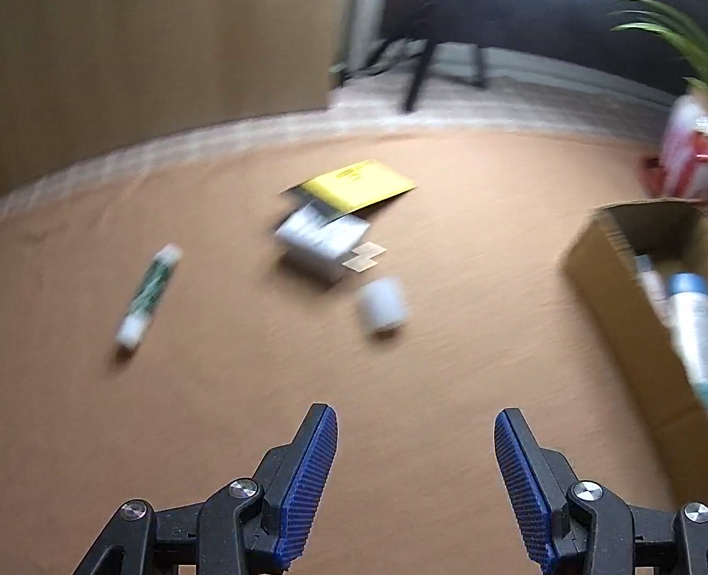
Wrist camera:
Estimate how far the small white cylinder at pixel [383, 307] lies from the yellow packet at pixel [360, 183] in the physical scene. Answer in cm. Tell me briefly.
Looks like 11.4 centimetres.
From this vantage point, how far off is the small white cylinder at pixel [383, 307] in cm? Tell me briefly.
Around 23.9 centimetres.
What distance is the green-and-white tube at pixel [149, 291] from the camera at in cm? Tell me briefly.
Estimated at 23.3 centimetres.
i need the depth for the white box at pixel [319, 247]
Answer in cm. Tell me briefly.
It's 24.7 centimetres away.
